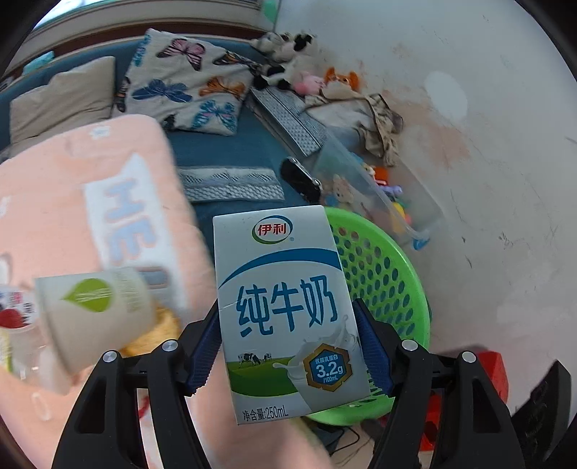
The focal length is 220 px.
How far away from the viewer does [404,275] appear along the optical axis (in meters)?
0.31

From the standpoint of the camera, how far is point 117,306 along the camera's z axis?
10.3cm

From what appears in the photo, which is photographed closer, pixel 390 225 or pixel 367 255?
pixel 367 255

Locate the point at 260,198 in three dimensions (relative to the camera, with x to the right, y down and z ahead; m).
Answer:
(-0.085, -0.146, 0.682)

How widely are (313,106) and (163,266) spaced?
84.3 centimetres

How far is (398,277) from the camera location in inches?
12.54

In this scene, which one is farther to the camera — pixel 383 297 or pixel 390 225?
pixel 390 225

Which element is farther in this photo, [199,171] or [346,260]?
[199,171]

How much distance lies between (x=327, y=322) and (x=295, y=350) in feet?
0.06

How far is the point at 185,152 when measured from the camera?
2.263ft

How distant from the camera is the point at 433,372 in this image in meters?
0.06

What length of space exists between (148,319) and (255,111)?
114.5 centimetres

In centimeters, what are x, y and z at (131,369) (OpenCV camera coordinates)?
(-6.1, 4.9, 6.1)

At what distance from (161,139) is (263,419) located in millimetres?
353

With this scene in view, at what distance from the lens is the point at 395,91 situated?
631mm

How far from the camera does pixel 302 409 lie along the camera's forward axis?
0.254 feet

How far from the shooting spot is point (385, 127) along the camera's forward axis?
656 mm
